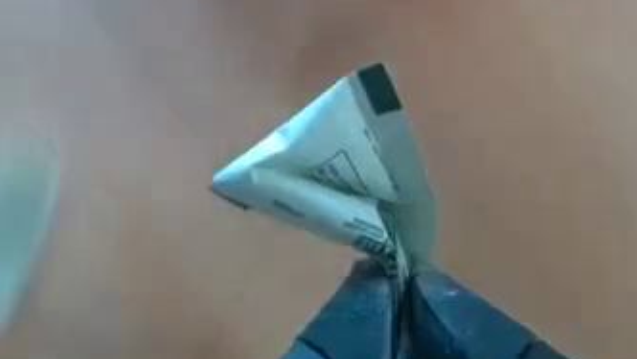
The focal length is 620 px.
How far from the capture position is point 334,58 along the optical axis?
0.135 metres

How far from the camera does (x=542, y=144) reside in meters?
0.136

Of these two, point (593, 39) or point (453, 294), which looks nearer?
point (453, 294)

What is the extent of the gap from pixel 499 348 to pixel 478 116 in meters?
0.073

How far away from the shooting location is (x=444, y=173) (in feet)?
0.445

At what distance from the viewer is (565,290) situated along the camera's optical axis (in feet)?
0.449

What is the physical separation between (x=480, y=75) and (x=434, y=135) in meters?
0.017

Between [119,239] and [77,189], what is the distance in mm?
14

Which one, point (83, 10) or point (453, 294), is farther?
point (83, 10)

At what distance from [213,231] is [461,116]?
5.9 centimetres

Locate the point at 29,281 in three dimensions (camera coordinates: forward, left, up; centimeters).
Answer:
(13.4, 6.1, -2.2)

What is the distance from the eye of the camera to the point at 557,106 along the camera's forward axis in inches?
5.36

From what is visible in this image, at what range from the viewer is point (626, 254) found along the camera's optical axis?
13.7cm

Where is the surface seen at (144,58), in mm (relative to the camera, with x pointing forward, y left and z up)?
(134, 37, 26)

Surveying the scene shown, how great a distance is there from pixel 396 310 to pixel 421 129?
52 millimetres

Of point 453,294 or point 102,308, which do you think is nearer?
point 453,294

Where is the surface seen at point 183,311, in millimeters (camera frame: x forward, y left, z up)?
(135, 29, -28)

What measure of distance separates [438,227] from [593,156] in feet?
0.127

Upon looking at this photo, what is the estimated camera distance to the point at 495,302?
0.447 feet

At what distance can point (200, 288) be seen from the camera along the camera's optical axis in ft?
0.442

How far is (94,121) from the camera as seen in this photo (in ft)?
0.439
